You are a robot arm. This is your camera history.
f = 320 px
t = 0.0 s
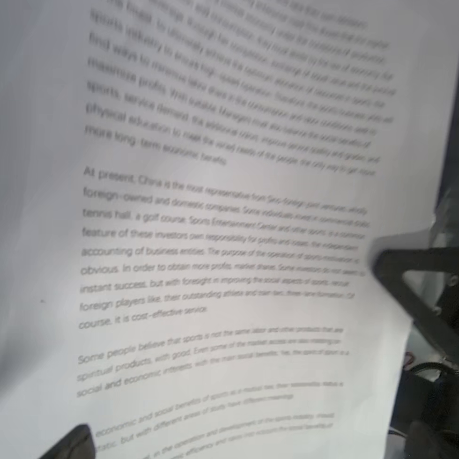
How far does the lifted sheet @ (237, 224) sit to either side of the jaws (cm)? 0.4 left
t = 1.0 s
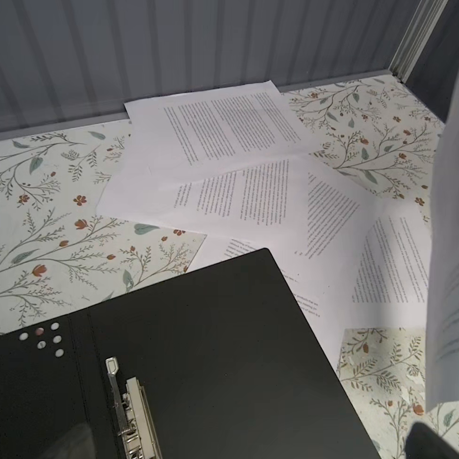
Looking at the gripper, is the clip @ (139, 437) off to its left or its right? left
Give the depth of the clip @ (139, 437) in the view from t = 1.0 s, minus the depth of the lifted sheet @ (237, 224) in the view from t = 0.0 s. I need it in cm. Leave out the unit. 13.5
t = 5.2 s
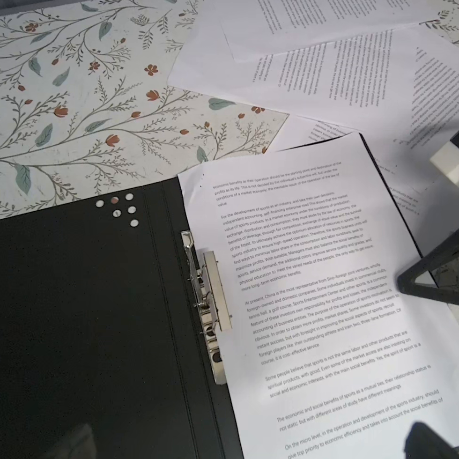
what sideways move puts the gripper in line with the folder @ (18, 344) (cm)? 19.8 left
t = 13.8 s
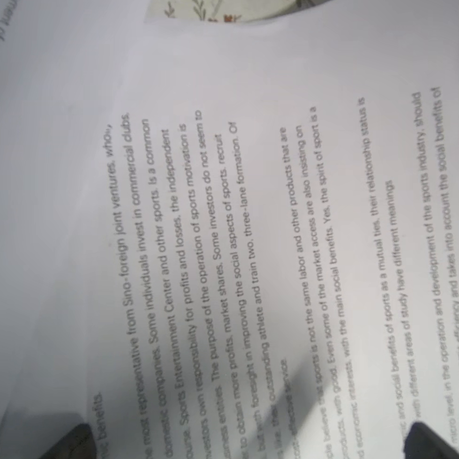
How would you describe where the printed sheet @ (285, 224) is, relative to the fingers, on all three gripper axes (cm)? 1.6 right, 4.5 up, 5.3 forward
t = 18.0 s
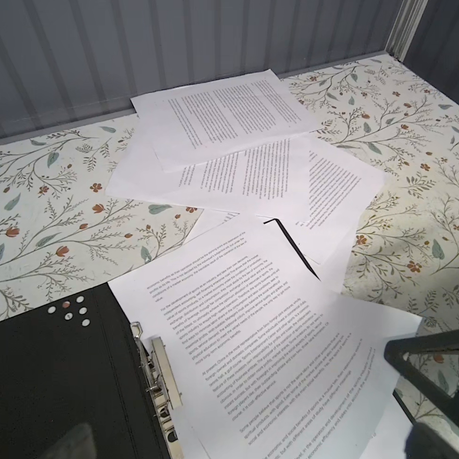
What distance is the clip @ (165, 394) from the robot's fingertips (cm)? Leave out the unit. 23.9
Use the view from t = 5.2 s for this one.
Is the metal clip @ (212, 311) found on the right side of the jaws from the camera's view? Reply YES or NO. NO.
